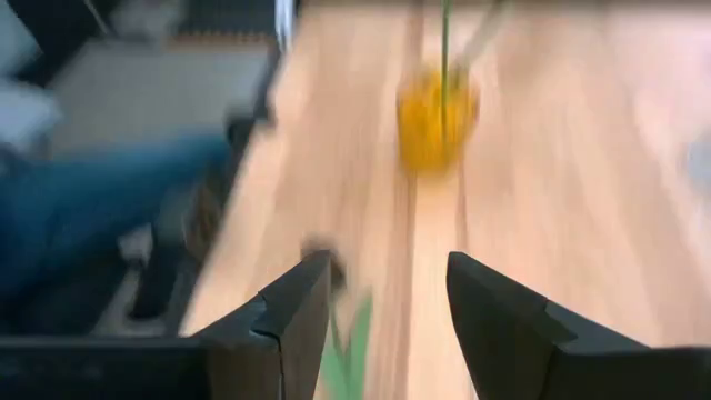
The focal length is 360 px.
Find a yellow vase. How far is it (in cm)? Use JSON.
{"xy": [430, 148], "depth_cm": 31.4}
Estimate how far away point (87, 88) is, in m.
1.827
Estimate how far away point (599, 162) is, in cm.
36.0
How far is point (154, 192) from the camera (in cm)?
65.4
